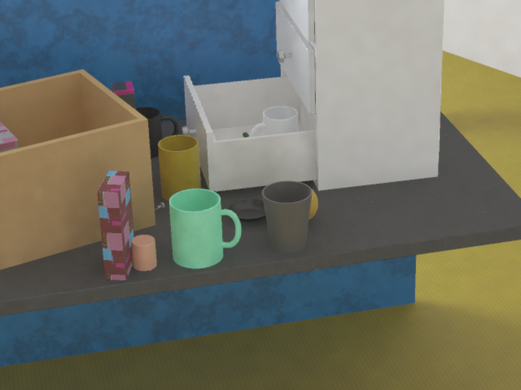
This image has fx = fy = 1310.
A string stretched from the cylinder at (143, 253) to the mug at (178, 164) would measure 0.3m.
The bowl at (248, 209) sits 2.5m from the camera.
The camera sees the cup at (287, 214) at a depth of 2.3m.
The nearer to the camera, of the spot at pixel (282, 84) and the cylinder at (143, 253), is the cylinder at (143, 253).
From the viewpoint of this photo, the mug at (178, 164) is 2.5m away.
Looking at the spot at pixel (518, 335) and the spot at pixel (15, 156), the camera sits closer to the spot at pixel (15, 156).
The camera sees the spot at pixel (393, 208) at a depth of 2.5m.
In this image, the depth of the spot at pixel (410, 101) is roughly 2.6m.
